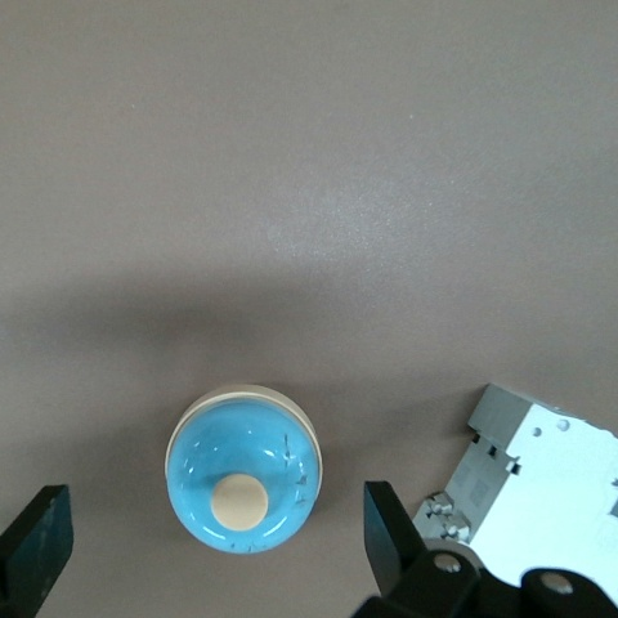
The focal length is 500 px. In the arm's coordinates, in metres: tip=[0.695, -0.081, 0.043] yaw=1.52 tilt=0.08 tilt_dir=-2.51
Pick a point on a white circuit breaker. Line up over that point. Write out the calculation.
White circuit breaker: pixel (550, 496)
Where the gripper would land: (219, 482)
Error right in the image ≈ 0.116 m
Error up in the image ≈ -0.008 m
Image right, in the arm's axes = (cos(yaw), sin(yaw)) = (cos(1.52), sin(1.52)) = (0.051, 0.999)
Image up, in the arm's axes = (-sin(yaw), cos(yaw)) = (-0.999, 0.051)
Move = error right × image right + error up × image up = 0.116 × (0.051, 0.999) + (-0.008) × (-0.999, 0.051) = (0.014, 0.115) m
New position = tip + move = (0.695, -0.081) + (0.014, 0.115) = (0.709, 0.034) m
Distance to move = √(0.014² + 0.115²) = 0.116 m
Lined up already (within 0.02 m)? 0.116 ≥ 0.02, so no
